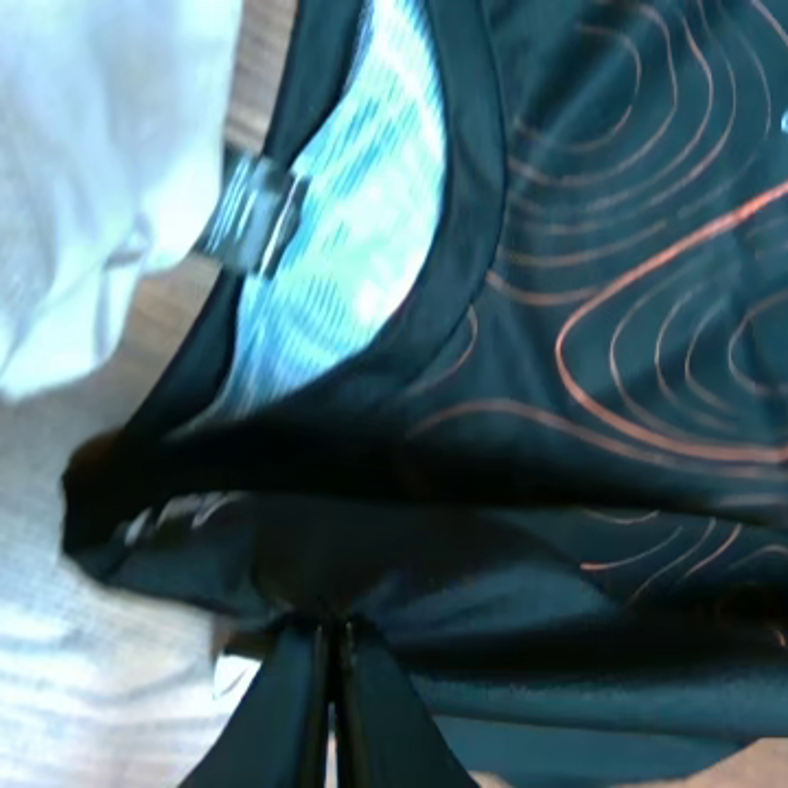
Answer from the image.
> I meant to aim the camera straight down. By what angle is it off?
20°
